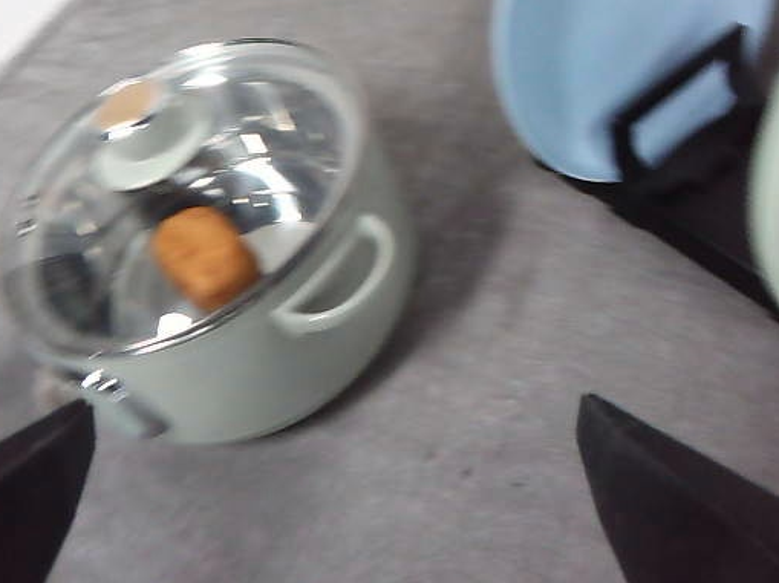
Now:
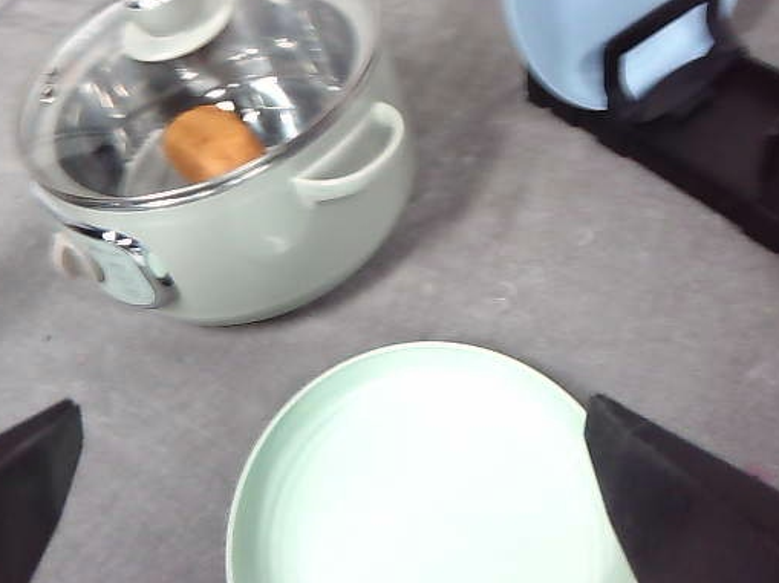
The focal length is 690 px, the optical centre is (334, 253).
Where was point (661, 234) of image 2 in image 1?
[685, 323]
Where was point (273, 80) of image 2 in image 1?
[265, 160]
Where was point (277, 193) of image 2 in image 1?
[264, 327]
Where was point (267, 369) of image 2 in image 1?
[271, 486]
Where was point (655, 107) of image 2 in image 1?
[672, 177]
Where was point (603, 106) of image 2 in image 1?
[615, 178]
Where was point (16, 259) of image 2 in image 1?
[22, 358]
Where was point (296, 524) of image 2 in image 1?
out of view
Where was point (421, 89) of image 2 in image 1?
[423, 154]
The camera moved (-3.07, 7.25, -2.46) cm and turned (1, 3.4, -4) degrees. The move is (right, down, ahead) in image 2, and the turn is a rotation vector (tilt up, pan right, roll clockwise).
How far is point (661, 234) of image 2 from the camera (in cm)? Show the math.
Match in image 1: (685, 323)
Lens distortion: small
With the camera's turn undone = (685, 323) rotated by (-1, -3.4, 4) degrees = (630, 355)
Disparity in y = 355 - 234 = 121 px
Pixels from centre = 355 - 253 = 102 px
Depth = (focal length * move down - pixels from centre * move ahead) / disparity = (690 * 7.25 - 102 * (-2.46)) / 121 = (5002.5 - (-250.92)) / 121 = 5253.42 / 121 = 43.4 cm
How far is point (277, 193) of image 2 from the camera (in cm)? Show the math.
Match in image 1: (264, 327)
Lens distortion: small
With the camera's turn undone = (264, 327) rotated by (-1, -3.4, 4) degrees = (217, 333)
Disparity in y = 333 - 193 = 140 px
Pixels from centre = 333 - 253 = 80 px
Depth = (focal length * move down - pixels from centre * move ahead) / disparity = (690 * 7.25 - 80 * (-2.46)) / 140 = (5002.5 - (-196.8)) / 140 = 5199.3 / 140 = 37.1 cm
